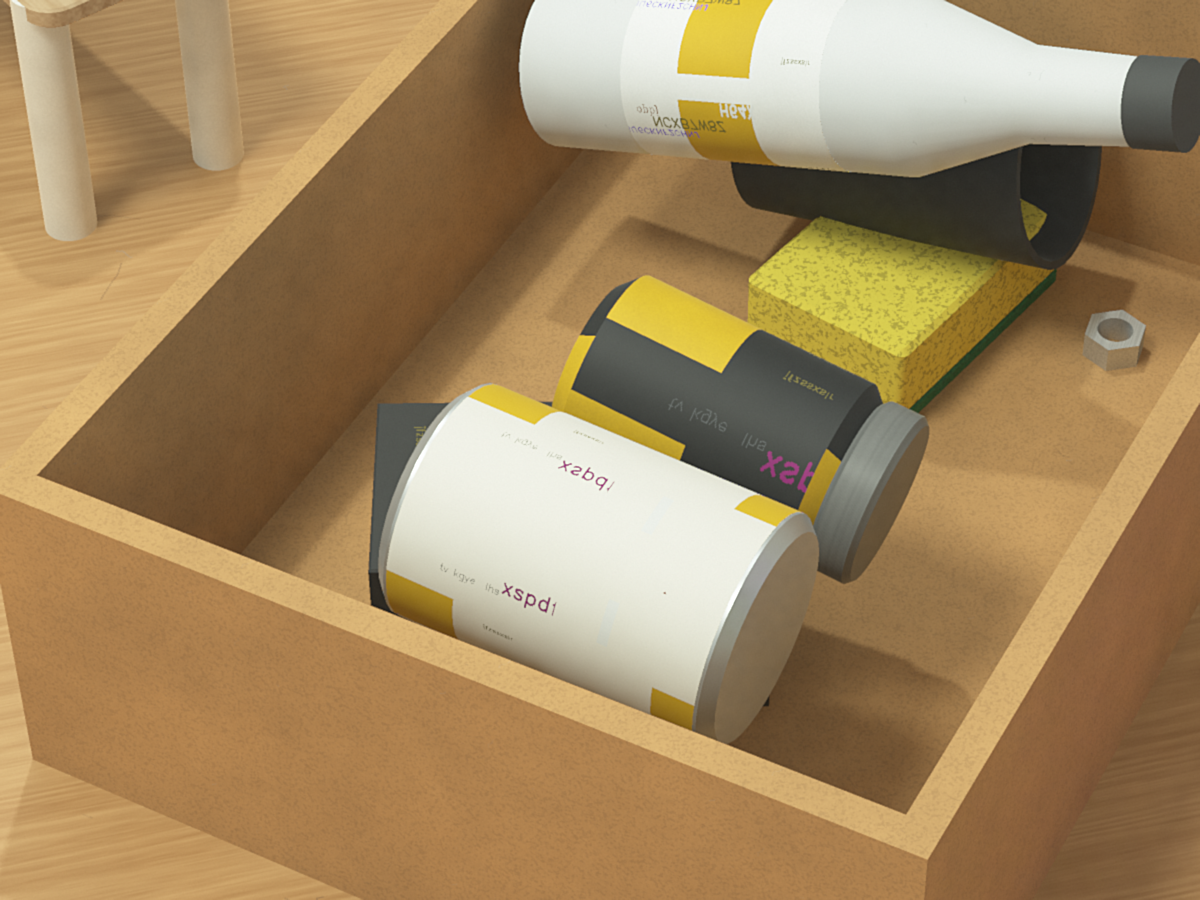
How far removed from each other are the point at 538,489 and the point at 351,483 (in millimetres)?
204

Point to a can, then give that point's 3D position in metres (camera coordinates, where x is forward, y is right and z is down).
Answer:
(597, 561), at (0.967, -0.001, 0.031)

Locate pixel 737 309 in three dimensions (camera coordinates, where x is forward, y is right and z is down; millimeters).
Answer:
(1233, 49, -50)

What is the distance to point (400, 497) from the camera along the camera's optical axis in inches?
38.85

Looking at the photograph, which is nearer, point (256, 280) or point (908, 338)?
point (256, 280)

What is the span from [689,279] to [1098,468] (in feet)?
0.555

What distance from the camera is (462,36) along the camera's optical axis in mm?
1171

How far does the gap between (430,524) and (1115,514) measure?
19.6 centimetres

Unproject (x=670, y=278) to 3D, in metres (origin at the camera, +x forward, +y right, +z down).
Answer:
(1.246, 0.025, -0.062)

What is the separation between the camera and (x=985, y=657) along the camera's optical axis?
3.643 ft

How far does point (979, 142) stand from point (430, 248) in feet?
0.667

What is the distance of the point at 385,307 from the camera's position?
1.186m

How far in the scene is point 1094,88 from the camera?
1.093 meters

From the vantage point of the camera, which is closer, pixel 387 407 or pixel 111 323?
pixel 387 407

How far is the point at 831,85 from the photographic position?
1.122 metres

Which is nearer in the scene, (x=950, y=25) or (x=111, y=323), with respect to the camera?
(x=950, y=25)

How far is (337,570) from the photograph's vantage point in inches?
44.92

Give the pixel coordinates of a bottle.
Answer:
(834, 84)

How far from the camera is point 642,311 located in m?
1.046
